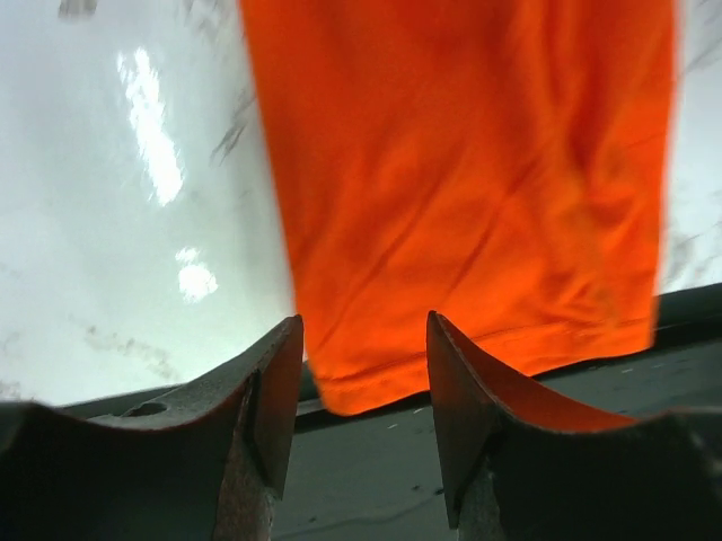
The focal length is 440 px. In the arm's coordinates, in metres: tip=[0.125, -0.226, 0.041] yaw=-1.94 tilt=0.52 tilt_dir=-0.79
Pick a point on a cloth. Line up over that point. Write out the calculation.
Cloth: at (467, 147)
Spot straight below the gripper: (345, 288)
Offset right in the picture: about 0.046 m
Offset up in the picture: about 0.054 m
Picture right, in the arm's axes = (cos(yaw), sin(yaw)) = (cos(-1.94), sin(-1.94)) = (-0.361, -0.933)
Picture up, in the arm's axes = (-sin(yaw), cos(yaw)) = (0.933, -0.361)
Move = offset right * picture right + offset up * picture up = 0.046 * (-0.361, -0.933) + 0.054 * (0.933, -0.361) = (0.034, -0.062) m
Target = tip + move = (0.125, -0.226) + (0.034, -0.062) = (0.159, -0.288) m
Distance to move = sqrt(0.034^2 + (-0.062)^2) = 0.071 m
Lined up before the move (within 0.02 m)? 0.071 >= 0.02, so no
